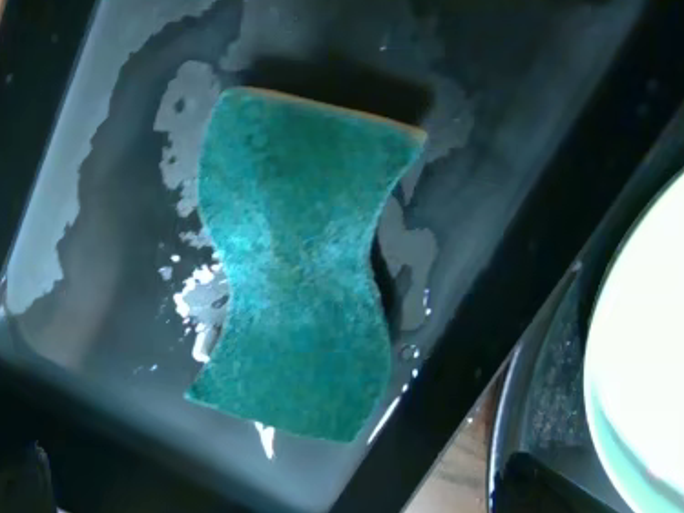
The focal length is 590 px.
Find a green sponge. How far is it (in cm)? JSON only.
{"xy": [303, 159], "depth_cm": 18.3}
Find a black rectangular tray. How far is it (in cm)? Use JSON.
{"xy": [531, 46], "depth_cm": 19.6}
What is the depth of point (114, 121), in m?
0.219
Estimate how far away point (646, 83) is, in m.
0.187
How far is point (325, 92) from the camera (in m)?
0.207
